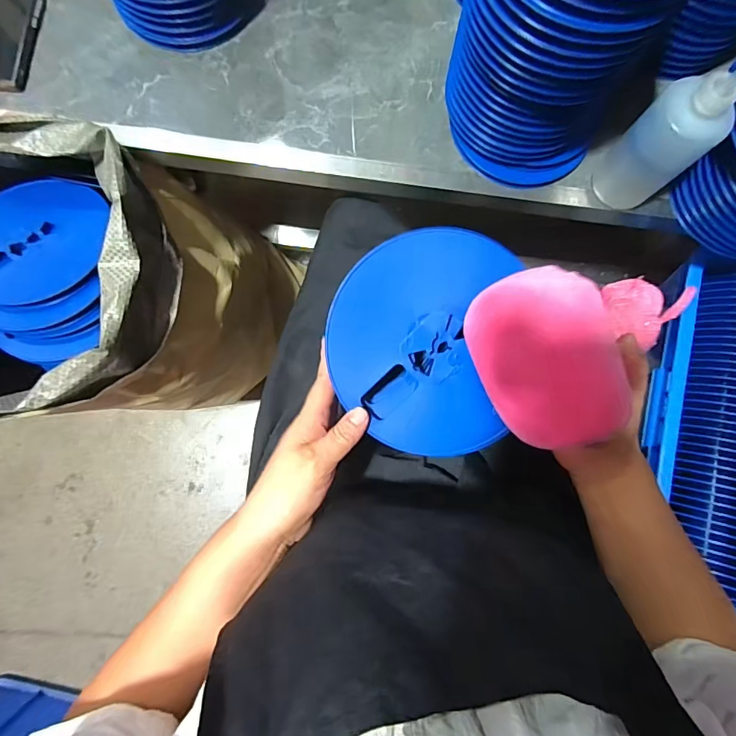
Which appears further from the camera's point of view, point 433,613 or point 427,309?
point 427,309

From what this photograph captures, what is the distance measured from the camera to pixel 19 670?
2.805 feet

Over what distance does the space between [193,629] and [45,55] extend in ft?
2.12

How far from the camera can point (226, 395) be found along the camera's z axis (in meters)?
0.77

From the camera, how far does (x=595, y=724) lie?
8.07 inches

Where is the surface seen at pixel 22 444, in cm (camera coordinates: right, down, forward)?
(-67.4, 14.7, 89.5)

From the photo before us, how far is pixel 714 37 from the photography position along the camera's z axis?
0.47m

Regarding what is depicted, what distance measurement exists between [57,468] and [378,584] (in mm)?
885

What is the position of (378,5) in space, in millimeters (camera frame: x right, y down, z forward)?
(15, -462, 541)

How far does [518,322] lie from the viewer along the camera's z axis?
276 millimetres

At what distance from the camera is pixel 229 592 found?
0.31 meters

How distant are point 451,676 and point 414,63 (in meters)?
0.61

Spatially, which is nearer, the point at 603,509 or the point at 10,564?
the point at 603,509

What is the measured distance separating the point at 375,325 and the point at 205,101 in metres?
0.40

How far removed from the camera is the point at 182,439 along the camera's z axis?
35.55 inches

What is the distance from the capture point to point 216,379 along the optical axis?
699 millimetres

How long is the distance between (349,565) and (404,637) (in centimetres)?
6.2

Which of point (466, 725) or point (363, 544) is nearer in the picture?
point (466, 725)

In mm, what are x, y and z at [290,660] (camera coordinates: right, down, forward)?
(-38, 146, 228)

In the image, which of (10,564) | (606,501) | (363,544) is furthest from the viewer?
(10,564)

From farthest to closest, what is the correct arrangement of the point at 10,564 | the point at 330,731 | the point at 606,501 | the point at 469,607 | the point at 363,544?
the point at 10,564
the point at 606,501
the point at 363,544
the point at 469,607
the point at 330,731

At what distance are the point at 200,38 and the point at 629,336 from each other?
0.58m

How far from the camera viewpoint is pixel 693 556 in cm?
32.3
